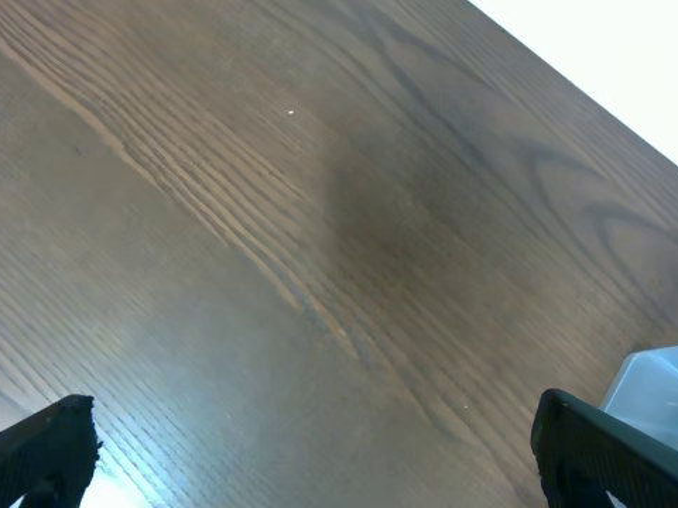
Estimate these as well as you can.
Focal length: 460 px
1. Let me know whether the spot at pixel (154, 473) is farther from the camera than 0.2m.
Yes.
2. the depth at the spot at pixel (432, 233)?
41.1cm.
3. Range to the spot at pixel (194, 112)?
39.4cm.
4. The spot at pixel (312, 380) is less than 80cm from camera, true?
Yes.
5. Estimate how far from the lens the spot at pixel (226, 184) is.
38.4cm.
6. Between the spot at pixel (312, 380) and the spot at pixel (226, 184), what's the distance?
17.7cm.
